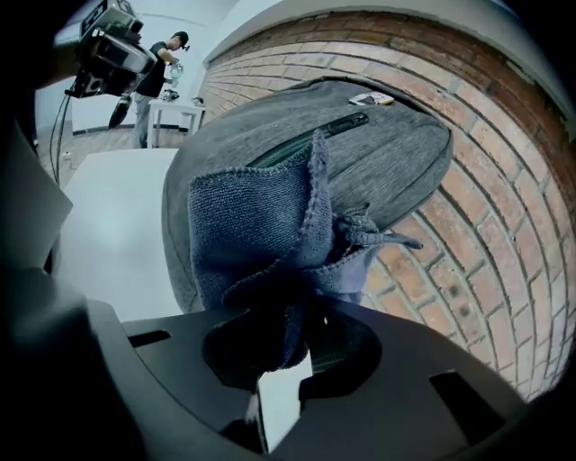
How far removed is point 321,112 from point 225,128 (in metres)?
0.100

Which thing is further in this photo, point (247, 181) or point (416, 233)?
point (416, 233)

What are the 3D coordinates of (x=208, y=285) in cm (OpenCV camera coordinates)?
(-5.8, 3.8, 7.9)

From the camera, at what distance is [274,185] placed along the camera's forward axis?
79 mm

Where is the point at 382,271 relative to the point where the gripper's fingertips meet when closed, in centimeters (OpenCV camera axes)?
(18.9, 3.4, 13.9)

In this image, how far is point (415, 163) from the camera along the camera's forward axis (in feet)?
0.284

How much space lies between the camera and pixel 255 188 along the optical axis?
7.4 cm

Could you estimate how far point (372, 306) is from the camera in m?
0.266

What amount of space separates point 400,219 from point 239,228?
0.431 ft

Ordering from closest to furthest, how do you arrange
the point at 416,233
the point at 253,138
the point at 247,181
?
the point at 247,181
the point at 253,138
the point at 416,233

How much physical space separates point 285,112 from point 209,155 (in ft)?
0.303

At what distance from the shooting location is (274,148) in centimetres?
8.6

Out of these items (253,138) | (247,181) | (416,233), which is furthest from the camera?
(416,233)

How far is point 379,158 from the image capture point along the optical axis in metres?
0.084

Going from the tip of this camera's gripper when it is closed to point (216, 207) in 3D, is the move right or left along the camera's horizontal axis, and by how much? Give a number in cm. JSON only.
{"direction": "left", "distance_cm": 3.6}

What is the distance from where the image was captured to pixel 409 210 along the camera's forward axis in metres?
0.098

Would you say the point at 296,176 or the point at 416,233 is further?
the point at 416,233

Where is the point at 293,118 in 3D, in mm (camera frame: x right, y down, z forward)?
(-1, -91, 94)

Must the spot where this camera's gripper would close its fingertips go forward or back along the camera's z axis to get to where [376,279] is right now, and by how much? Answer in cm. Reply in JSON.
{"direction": "forward", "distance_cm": 15.0}

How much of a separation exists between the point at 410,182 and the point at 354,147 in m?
0.057

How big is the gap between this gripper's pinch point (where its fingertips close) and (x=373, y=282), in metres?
0.245

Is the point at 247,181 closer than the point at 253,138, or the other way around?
the point at 247,181

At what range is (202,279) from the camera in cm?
7.9

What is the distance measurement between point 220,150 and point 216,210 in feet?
0.202

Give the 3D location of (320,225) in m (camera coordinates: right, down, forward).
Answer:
(0.015, -0.002, 0.075)

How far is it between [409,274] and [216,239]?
1.018 feet

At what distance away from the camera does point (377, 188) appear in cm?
8.6
